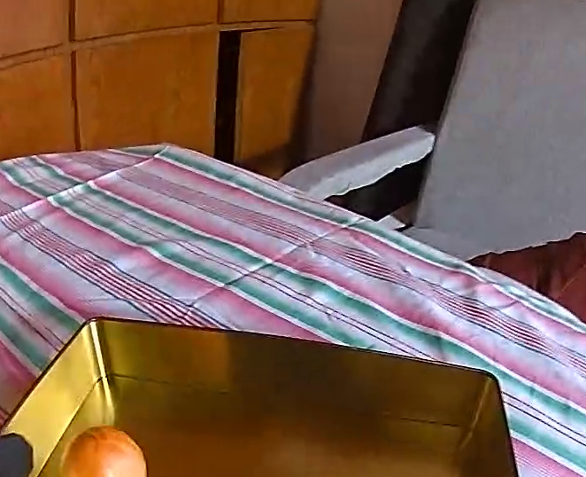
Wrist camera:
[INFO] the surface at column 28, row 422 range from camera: 28.0 centimeters
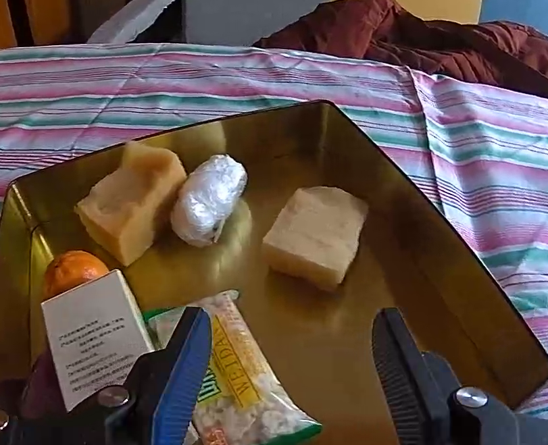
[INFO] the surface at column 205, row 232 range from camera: 28.4 centimeters
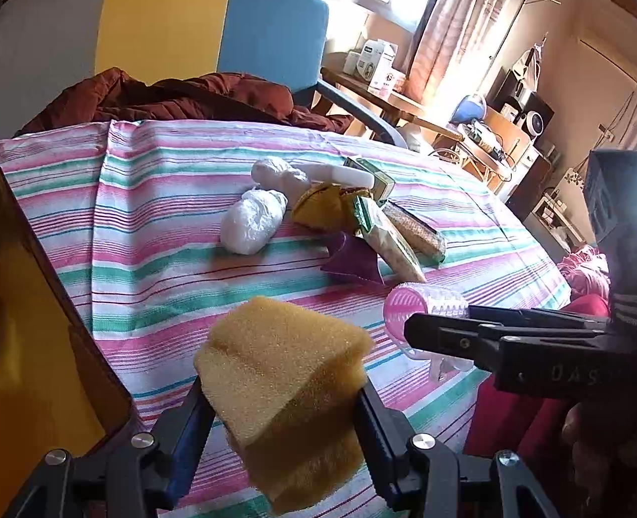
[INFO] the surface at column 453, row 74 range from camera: 132.7 centimeters
